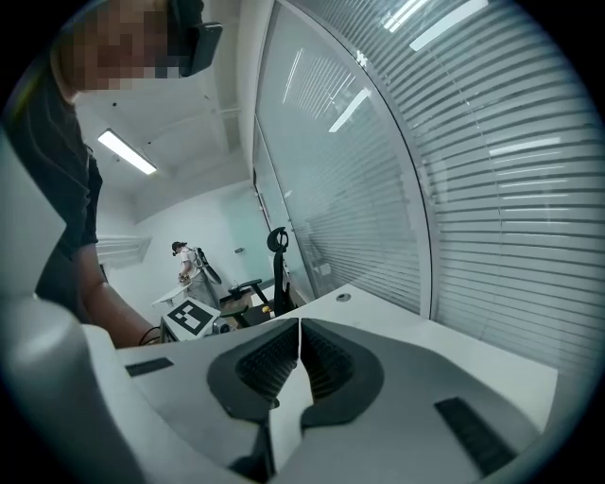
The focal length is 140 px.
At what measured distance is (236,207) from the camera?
8.797 ft

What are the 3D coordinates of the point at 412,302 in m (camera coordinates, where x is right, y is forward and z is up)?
(0.326, 0.354, -0.176)

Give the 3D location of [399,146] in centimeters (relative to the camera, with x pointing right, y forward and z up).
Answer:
(21.2, 24.8, 22.0)

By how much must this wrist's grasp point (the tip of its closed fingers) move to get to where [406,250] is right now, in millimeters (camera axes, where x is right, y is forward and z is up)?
(286, 235, 36)

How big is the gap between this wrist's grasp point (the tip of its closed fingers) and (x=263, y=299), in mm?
1370

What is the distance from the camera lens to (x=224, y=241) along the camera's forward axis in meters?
2.60

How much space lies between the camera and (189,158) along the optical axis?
2232mm

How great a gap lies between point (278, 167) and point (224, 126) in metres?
2.10

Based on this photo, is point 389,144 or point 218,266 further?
point 218,266

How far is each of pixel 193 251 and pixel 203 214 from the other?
90.9cm

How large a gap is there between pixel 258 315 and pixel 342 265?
0.91 meters

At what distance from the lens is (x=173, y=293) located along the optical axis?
1.69 m

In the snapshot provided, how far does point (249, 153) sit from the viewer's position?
2.00 m

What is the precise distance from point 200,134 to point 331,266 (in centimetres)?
308.1

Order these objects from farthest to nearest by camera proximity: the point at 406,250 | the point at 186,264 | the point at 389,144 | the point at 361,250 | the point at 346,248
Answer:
the point at 186,264 → the point at 346,248 → the point at 361,250 → the point at 406,250 → the point at 389,144

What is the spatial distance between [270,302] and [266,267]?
1.60 m

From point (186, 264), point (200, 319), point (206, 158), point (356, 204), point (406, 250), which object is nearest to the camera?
point (200, 319)

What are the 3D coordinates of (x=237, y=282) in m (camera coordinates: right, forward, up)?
(-1.326, 2.670, -0.753)

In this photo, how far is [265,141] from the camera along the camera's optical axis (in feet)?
3.66

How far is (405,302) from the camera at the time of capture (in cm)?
38.2

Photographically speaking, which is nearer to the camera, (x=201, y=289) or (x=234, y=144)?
(x=201, y=289)

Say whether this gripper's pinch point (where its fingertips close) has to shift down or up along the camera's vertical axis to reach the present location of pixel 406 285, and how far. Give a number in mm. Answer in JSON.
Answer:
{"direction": "down", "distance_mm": 68}

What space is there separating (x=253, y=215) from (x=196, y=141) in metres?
1.85

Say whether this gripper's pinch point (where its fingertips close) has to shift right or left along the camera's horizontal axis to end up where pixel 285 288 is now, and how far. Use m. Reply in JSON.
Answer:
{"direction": "left", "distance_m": 0.132}

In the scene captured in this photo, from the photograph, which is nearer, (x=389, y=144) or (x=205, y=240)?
(x=389, y=144)

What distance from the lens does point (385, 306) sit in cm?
42.5

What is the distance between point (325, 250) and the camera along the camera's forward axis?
80.7 cm
